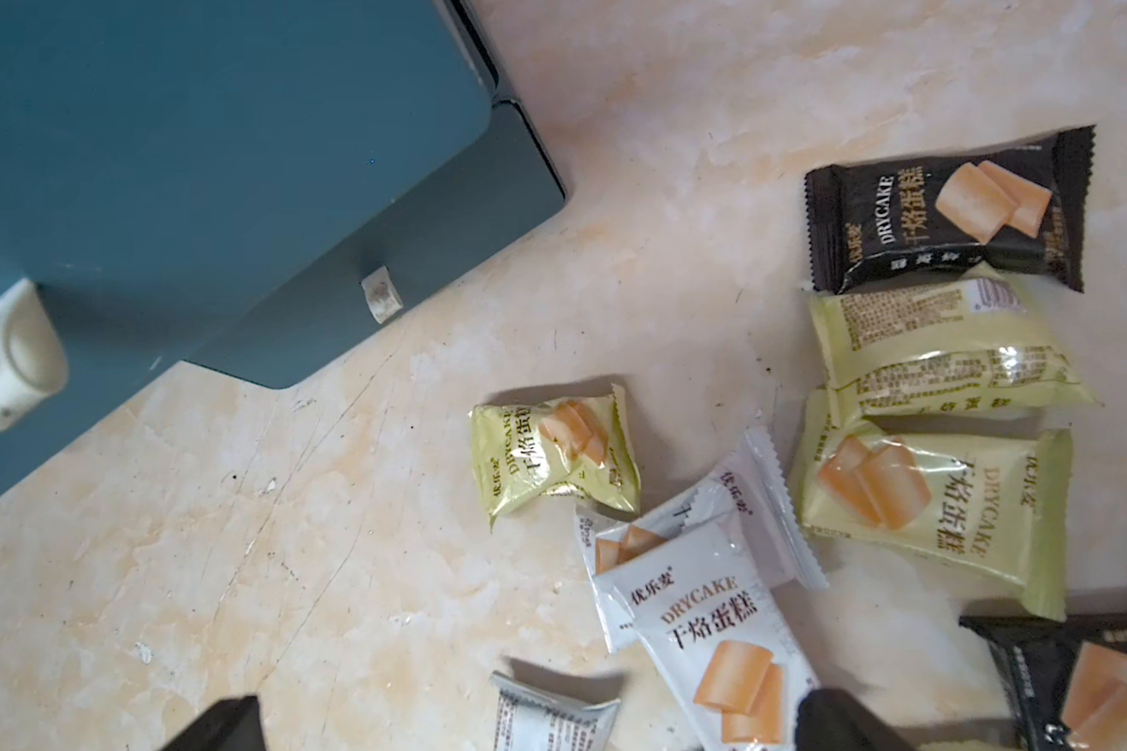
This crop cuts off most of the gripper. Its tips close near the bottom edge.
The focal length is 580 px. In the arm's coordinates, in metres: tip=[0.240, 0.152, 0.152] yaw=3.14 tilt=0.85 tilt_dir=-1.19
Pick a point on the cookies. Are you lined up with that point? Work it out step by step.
Cookies: pixel (727, 653)
Going straight down, the gripper lands at: (657, 673)
Gap right in the picture ~ 0.024 m
Gap up in the picture ~ 0.006 m
Picture right, in the arm's axes = (cos(yaw), sin(yaw)) = (cos(3.14), sin(3.14)) = (-1.000, 0.002)
Picture up, in the arm's axes = (-sin(yaw), cos(yaw)) = (-0.002, -1.000)
Move = gap right * picture right + gap up * picture up = 0.024 * (-1.000, 0.002) + 0.006 * (-0.002, -1.000) = (-0.024, -0.006) m
Goal = tip + move = (0.240, 0.152) + (-0.024, -0.006) = (0.216, 0.146) m
Length of the move = sqrt((-0.024)**2 + (-0.006)**2) = 0.025 m
Lined up (within 0.02 m)? 0.025 >= 0.02, so no
